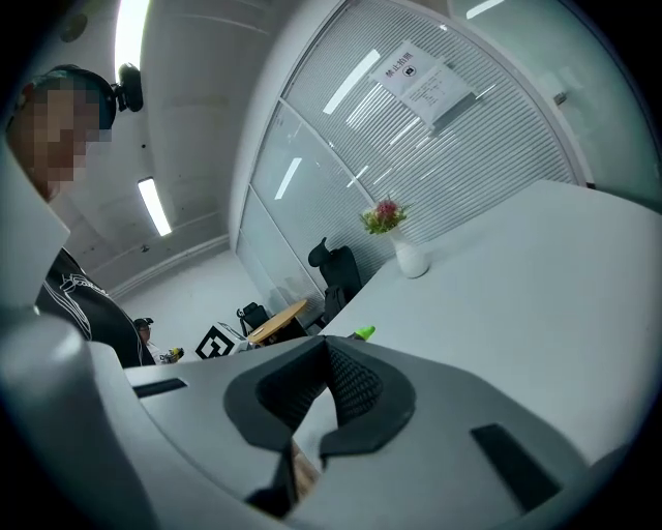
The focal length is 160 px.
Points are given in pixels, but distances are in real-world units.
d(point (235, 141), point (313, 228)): 6 feet
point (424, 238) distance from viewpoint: 3 feet
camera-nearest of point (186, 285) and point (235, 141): Point (235, 141)
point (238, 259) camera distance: 12 feet
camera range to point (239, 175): 6 feet
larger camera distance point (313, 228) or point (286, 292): Point (286, 292)
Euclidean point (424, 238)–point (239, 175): 8 feet
